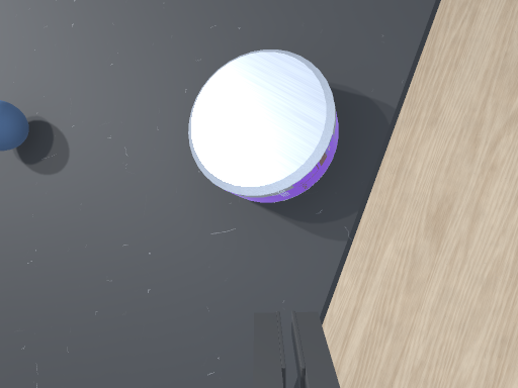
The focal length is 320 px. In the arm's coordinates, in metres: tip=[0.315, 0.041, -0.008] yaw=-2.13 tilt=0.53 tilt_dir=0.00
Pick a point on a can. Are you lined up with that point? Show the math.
Can: pixel (264, 126)
Going straight down, the gripper lands at: (307, 301)
Offset right in the picture ~ -0.013 m
Offset up in the picture ~ 0.094 m
Picture right, in the arm's axes = (cos(yaw), sin(yaw)) = (cos(-2.13), sin(-2.13)) = (-0.531, -0.848)
Picture up, in the arm's axes = (-sin(yaw), cos(yaw)) = (0.848, -0.531)
Move = offset right * picture right + offset up * picture up = -0.013 * (-0.531, -0.848) + 0.094 * (0.848, -0.531) = (0.087, -0.039) m
Target = tip + move = (0.315, 0.041) + (0.087, -0.039) = (0.402, 0.002) m
Distance to move = sqrt(0.087**2 + (-0.039)**2) = 0.095 m
Lined up (within 0.02 m)? 0.095 >= 0.02, so no
